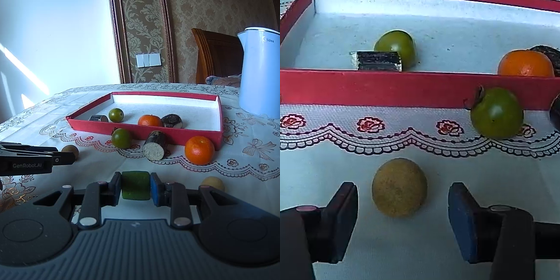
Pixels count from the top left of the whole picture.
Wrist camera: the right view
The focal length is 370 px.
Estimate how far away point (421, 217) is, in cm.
18.0
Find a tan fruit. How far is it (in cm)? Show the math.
Position in the image: (399, 187)
Edge pixels: (399, 157), (399, 218)
Size in pixels = 218 - 157 = 61 px
Physical size ≈ 3.0 cm
Depth = focal length × physical size / size in pixels = 370 × 3.0 / 61 = 18.2 cm
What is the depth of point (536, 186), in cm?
20.4
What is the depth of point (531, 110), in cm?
26.6
